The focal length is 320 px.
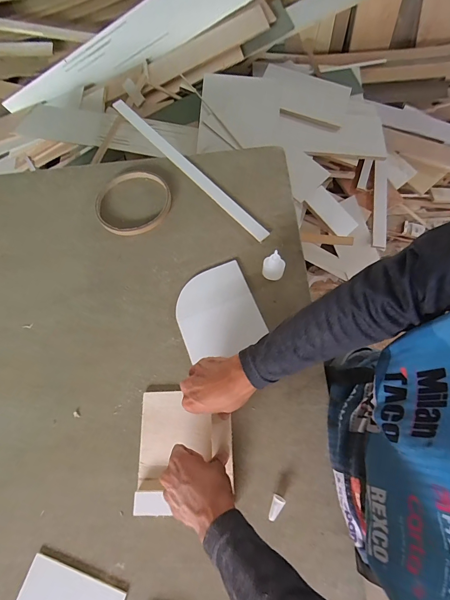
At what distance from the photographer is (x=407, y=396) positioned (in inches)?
14.09

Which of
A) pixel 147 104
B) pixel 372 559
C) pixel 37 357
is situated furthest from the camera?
pixel 147 104

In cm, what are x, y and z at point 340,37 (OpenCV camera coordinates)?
(58.4, -132.9, 160.2)

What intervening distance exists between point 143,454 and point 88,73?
75.42 inches

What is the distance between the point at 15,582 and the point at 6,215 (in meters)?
0.66

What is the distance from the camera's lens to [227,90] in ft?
4.24

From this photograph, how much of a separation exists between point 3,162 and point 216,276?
5.521 feet

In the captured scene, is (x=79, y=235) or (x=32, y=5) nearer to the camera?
(x=79, y=235)

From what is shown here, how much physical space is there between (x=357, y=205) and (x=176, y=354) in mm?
1031

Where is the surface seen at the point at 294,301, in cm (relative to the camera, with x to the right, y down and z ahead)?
(13.1, 0.2, 60.4)

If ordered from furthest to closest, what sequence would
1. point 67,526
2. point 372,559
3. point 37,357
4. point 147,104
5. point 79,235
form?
point 147,104 > point 79,235 > point 37,357 > point 67,526 > point 372,559

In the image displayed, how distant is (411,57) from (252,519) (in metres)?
1.93

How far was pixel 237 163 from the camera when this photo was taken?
72.0 cm

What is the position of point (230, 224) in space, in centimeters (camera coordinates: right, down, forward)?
(1.1, -15.8, 66.8)

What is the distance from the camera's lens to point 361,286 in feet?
1.20

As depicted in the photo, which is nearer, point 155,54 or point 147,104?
point 147,104

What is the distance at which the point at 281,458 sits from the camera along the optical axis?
512 mm

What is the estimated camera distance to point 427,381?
33.5cm

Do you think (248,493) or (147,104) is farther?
(147,104)

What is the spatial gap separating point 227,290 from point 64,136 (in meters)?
1.33

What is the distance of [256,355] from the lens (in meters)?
0.41

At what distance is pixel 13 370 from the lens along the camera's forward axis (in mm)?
594

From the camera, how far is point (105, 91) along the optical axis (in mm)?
1505
